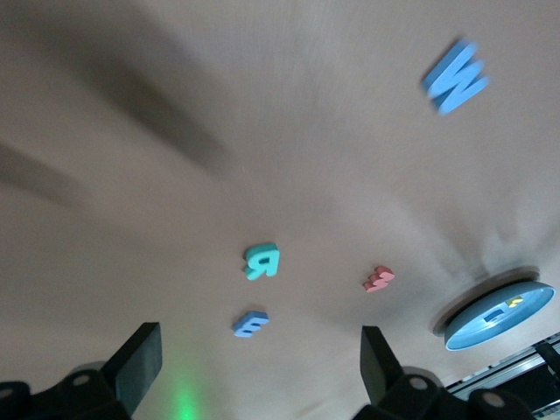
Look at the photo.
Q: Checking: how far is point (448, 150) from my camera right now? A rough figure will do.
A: About 26 centimeters.
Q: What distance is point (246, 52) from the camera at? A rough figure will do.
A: About 16 centimeters.
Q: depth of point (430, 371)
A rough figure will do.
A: About 83 centimeters.
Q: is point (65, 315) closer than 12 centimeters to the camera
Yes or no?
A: No.
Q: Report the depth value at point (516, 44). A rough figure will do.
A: About 21 centimeters.
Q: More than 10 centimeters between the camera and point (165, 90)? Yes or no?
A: Yes.
